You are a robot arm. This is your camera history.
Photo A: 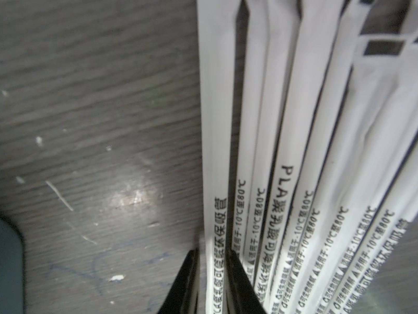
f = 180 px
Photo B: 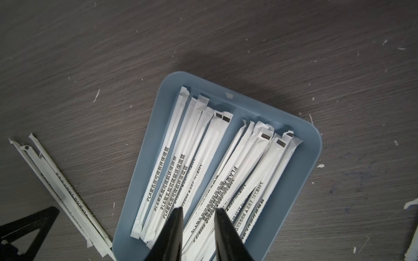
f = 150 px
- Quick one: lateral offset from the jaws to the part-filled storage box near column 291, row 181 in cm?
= right 10.5
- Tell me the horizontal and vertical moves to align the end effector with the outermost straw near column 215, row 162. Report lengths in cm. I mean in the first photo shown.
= left 0.2 / up 5.2
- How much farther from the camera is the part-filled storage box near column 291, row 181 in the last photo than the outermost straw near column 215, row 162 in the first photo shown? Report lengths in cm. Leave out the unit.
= 10.0
